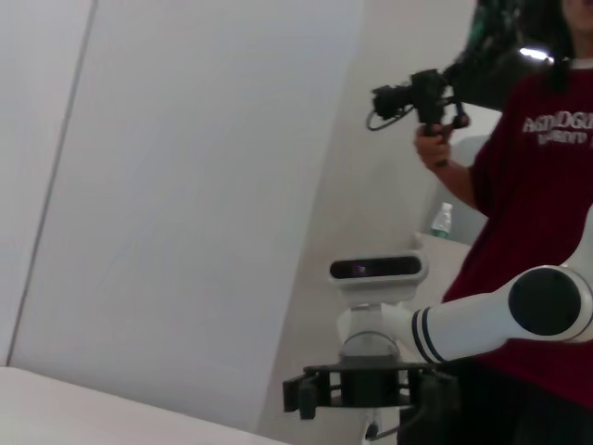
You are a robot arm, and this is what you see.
**Question:** The dark red shirt seen at 542,213 is how far from the camera? A rough figure will do. Say it as you would aloud.
**Answer:** One thousand forty-two millimetres.

**Question:** Is the spot at 106,432 nearer to the camera than the spot at 167,176, or the other way round?
**Answer:** The spot at 106,432.

**Question:** Depth estimate for the spot at 306,351, please. A rough figure will do. Say it as you would aloud.
**Answer:** One thousand nine hundred twenty-seven millimetres.

**Question:** depth of the spot at 250,204
A rough figure will do. Say it as you would aloud.
**Answer:** Eight hundred ninety-one millimetres.

**Question:** How far apart are the dark red shirt seen at 542,213 and the spot at 306,351 in real space, point to point? A rough figure will do. Say it as you would aloud.
**Answer:** One thousand seventy-five millimetres.

**Question:** Which is closest to the camera between the spot at 520,177 and the spot at 333,117?
**Answer:** The spot at 333,117.

**Question:** What's the distance to the spot at 570,231 from the camera position? A rough figure will do. Say it as you would aloud.
**Answer:** One thousand one millimetres.

